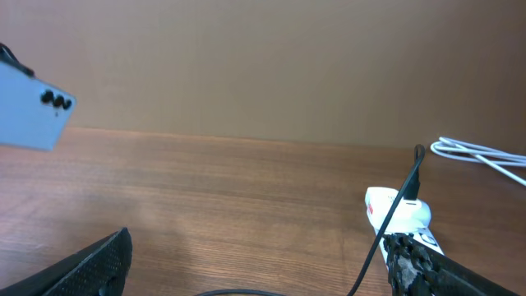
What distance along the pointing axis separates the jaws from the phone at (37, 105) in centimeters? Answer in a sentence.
I'd say 18.4 cm.
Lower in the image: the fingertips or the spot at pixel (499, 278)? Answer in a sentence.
In the image, the spot at pixel (499, 278) appears lower than the fingertips.
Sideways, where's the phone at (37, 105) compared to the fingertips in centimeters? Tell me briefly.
Close to 22.5 cm to the left.
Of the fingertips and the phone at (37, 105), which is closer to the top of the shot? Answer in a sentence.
The phone at (37, 105) is nearer the top of the shot than the fingertips.
